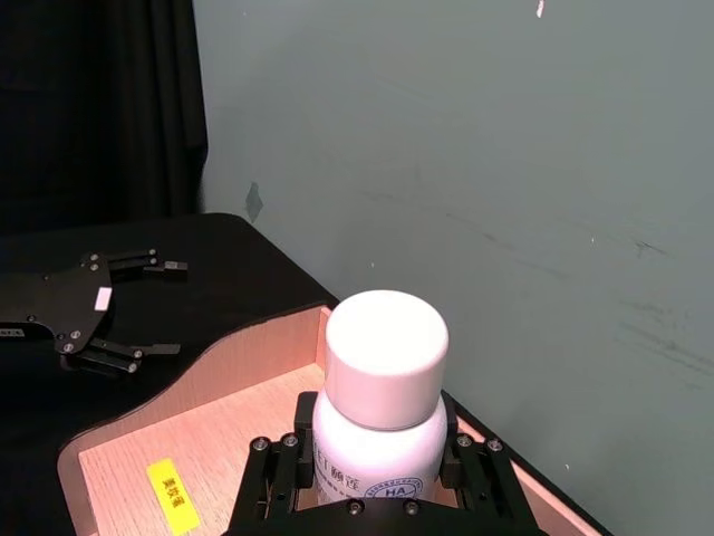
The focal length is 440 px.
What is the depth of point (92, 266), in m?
0.330
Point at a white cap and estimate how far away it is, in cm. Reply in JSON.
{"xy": [387, 337], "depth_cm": 11.9}
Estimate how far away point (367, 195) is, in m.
0.533
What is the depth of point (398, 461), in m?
0.119
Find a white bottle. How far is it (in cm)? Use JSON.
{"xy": [380, 412], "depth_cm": 11.6}
